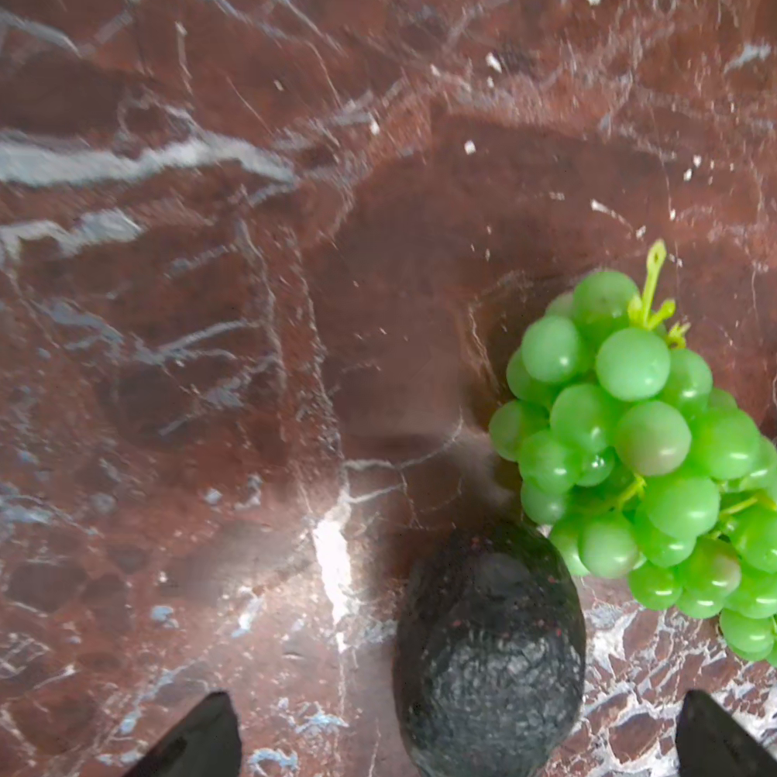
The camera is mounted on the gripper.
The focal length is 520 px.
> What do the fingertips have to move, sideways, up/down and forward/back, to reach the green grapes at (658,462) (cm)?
Right: 5.2 cm / up: 2.2 cm / forward: 4.9 cm.
